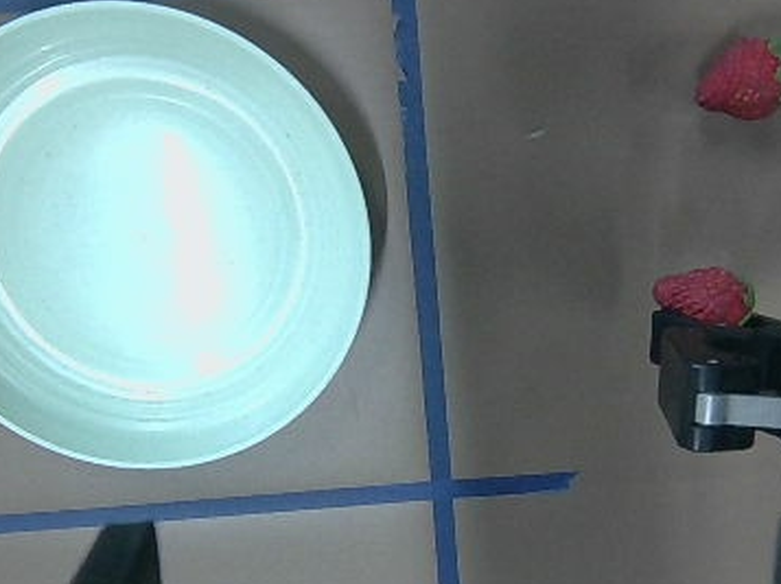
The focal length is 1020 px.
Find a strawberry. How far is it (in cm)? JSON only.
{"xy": [755, 75], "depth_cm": 38.8}
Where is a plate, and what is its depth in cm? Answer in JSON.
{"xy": [127, 222], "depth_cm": 43.5}
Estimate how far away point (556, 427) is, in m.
0.47
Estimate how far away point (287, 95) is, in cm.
40.4
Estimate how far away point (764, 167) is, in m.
0.43
